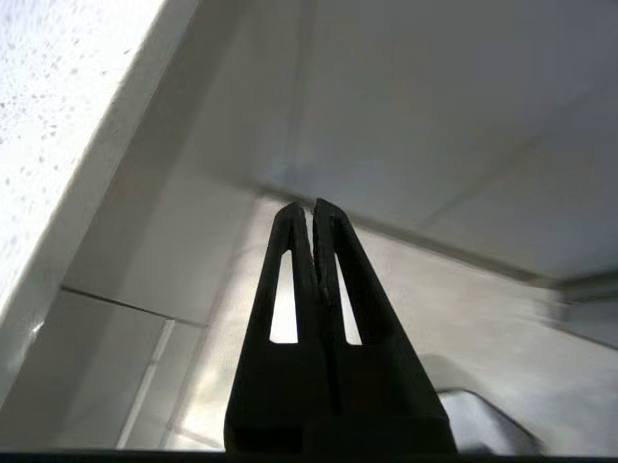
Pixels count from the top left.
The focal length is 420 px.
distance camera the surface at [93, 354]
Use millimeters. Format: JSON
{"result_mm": 417}

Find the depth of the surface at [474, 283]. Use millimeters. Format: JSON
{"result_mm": 1102}

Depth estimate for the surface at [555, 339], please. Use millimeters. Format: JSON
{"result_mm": 1107}

